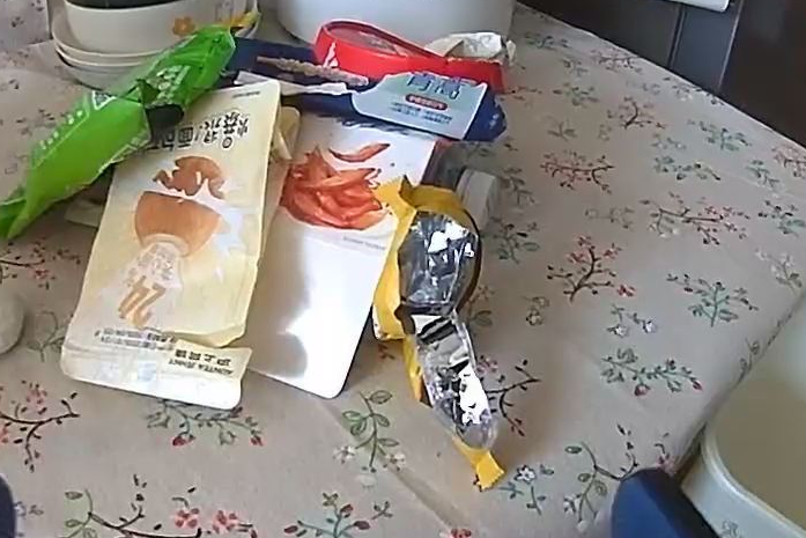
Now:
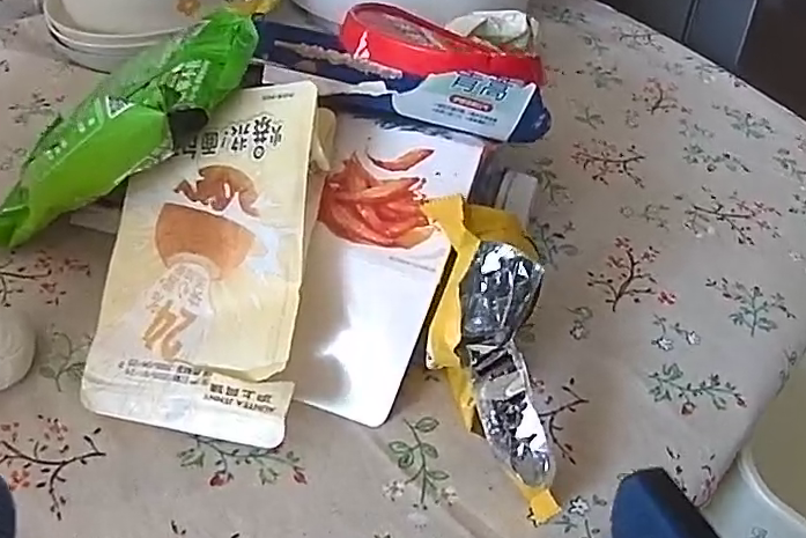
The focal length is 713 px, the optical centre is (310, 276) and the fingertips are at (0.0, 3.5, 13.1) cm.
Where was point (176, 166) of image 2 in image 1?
[155, 157]
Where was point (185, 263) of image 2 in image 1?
[159, 242]
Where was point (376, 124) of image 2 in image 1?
[338, 122]
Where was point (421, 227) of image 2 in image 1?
[374, 211]
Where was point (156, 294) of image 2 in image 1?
[132, 270]
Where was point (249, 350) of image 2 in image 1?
[211, 317]
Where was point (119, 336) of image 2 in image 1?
[97, 308]
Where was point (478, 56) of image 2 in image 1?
[434, 60]
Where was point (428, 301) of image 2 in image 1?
[378, 276]
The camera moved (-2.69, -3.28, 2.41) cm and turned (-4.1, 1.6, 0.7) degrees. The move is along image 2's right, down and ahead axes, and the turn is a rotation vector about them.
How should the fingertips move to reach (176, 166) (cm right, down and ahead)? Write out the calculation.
Match in image 1: (155, 157)
Lens distortion: small
With the camera's turn undone = (155, 157) rotated by (4.1, -1.6, -0.7) degrees = (130, 105)
Disparity in y = 105 - 166 = -61 px
Pixels from centre = 105 - 276 = -171 px
Depth = (focal length × move down - pixels from centre × move ahead) / disparity = (713 × (-3.28) - (-171) × 2.41) / (-61) = (-2338.64 - (-412.11)) / (-61) = -1926.53 / (-61) = 31.6 cm
Right of the camera ≈ -6.1 cm
Down from the camera ≈ -5.0 cm
From the fingertips = (right, down, depth) - fingertips = (-6.1, -5.0, 31.6) - (0.0, 3.5, 13.1) = (-6.1, -8.5, 18.5) cm
Would closing now pinch that exact spot? no
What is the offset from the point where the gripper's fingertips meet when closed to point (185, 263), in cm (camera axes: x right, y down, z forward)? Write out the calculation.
Match in image 1: (159, 242)
Lens distortion: small
With the camera's turn undone = (159, 242) rotated by (4.1, -1.6, -0.7) degrees = (136, 192)
Disparity in y = 192 - 263 = -71 px
Pixels from centre = 192 - 276 = -84 px
Depth = (focal length × move down - pixels from centre × move ahead) / disparity = (713 × (-3.28) - (-84) × 2.41) / (-71) = (-2338.64 - (-202.44)) / (-71) = -2136.2 / (-71) = 30.1 cm
Right of the camera = (x - centre x) × depth / focal length = (185 - 310) × 30.1 / 713 = -5.3 cm
Down from the camera = (y - centre y) × depth / focal length = (263 - 276) × 30.1 / 713 = -0.5 cm
From the fingertips = (right, down, depth) - fingertips = (-5.3, -0.5, 30.1) - (0.0, 3.5, 13.1) = (-5.3, -4.0, 17.0) cm
Would closing now pinch that exact spot? no
